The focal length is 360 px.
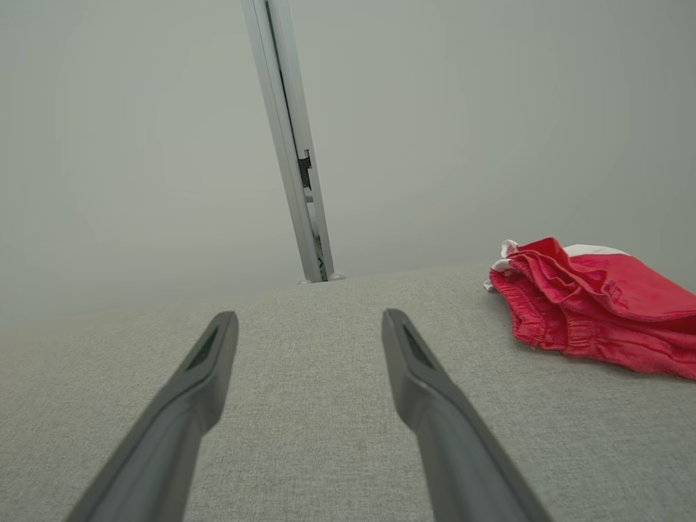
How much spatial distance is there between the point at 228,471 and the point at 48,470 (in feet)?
0.460

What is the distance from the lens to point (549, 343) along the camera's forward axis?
0.928 ft

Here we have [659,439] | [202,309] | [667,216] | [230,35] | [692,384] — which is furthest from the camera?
[667,216]

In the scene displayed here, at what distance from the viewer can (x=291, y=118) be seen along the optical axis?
2.093 ft

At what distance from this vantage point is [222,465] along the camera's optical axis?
21.7 centimetres

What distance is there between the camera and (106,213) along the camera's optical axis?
26.76 inches

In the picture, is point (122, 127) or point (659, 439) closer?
point (659, 439)

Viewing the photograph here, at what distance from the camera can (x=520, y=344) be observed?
29.7 cm

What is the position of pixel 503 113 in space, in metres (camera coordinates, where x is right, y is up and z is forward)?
(0.262, 0.251, 0.637)

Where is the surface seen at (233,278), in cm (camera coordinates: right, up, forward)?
(-24.5, -3.7, 74.6)

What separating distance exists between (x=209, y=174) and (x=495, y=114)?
521 mm

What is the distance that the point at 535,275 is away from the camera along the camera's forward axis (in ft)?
0.994

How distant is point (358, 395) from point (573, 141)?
627 millimetres

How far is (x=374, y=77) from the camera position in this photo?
2.005 ft

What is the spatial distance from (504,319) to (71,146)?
782 mm

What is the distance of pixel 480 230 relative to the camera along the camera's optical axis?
72.1 centimetres

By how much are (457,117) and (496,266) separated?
15.27 inches

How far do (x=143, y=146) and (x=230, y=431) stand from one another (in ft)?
1.975

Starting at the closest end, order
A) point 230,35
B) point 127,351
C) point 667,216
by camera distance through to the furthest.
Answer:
point 127,351, point 230,35, point 667,216

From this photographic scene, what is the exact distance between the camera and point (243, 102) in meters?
0.616

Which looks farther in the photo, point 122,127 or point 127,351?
point 122,127

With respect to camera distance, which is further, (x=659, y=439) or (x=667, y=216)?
(x=667, y=216)

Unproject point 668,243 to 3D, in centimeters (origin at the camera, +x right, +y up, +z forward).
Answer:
(60.7, 3.3, 73.4)
